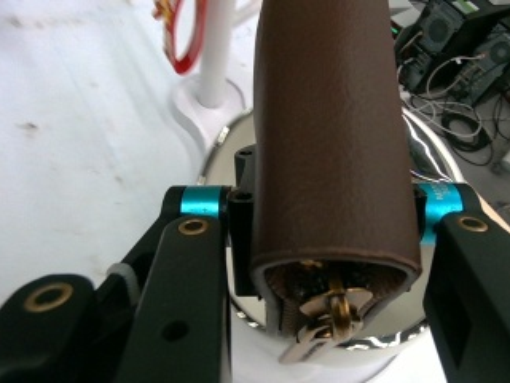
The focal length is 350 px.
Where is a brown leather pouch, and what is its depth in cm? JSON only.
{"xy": [335, 216], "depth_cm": 6.7}
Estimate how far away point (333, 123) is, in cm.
7.3
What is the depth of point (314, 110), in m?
0.074
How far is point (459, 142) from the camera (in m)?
1.352
